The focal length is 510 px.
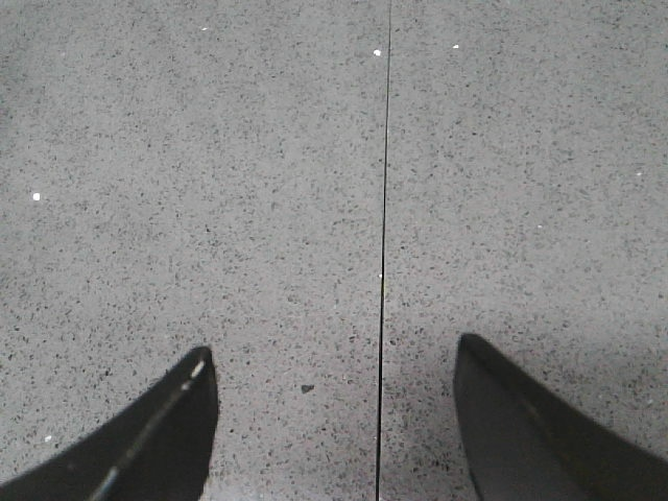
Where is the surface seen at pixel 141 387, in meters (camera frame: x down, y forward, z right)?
(0.088, 0.304, -0.111)

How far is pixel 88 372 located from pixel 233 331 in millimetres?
91

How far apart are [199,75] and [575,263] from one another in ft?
0.998

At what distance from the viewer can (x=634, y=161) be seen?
32.5 centimetres

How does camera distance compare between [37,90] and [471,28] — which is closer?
[471,28]

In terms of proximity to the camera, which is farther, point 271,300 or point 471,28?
point 471,28

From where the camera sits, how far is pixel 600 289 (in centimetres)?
29.3

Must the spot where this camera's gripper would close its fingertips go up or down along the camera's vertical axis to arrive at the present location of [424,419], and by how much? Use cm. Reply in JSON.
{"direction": "down", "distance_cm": 6.5}

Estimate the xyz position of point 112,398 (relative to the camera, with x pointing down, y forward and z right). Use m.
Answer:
(0.094, 0.304, -0.128)

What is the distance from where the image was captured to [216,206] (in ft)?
1.157

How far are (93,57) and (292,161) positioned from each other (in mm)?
211

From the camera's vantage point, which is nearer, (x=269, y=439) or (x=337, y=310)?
(x=269, y=439)

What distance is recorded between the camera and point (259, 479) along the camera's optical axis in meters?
0.274

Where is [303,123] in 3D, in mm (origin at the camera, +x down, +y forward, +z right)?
(-84, 374, -20)

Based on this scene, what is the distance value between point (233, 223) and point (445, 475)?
19.7cm

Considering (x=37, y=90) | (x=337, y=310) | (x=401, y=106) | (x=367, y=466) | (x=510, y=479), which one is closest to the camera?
(x=510, y=479)

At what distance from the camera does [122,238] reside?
351 mm

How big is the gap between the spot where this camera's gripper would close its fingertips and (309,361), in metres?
0.185

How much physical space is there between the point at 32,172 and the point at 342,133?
0.234 m

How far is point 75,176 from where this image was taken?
38.0 cm

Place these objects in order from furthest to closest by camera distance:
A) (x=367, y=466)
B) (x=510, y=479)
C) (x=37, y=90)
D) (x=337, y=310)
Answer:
(x=37, y=90)
(x=337, y=310)
(x=367, y=466)
(x=510, y=479)

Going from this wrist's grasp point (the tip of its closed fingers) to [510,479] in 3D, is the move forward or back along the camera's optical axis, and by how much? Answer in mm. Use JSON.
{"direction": "back", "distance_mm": 31}

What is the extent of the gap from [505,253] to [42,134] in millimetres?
354

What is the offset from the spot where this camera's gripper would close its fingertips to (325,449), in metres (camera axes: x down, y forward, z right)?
(0.081, 0.160, -0.006)

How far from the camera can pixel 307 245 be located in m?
0.330

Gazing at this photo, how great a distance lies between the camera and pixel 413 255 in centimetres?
31.7

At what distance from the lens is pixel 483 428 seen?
3.80 inches
